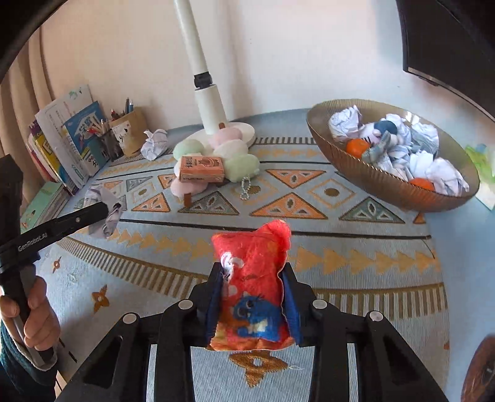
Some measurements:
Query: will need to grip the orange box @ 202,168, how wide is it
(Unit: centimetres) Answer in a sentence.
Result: To grasp the orange box @ 202,168, the gripper must open about 6 cm.
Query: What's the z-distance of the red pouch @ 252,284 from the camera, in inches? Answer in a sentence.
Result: Relative to the camera, the red pouch @ 252,284 sits at a depth of 4 in.
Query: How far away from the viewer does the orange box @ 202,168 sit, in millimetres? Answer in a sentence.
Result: The camera is separated from the orange box @ 202,168 by 226 mm.
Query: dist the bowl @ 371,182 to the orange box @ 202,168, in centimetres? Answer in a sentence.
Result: The distance separating the bowl @ 371,182 and the orange box @ 202,168 is roughly 19 cm.
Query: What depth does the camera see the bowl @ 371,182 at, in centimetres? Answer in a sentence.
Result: Looking through the camera, the bowl @ 371,182 is about 15 cm away.
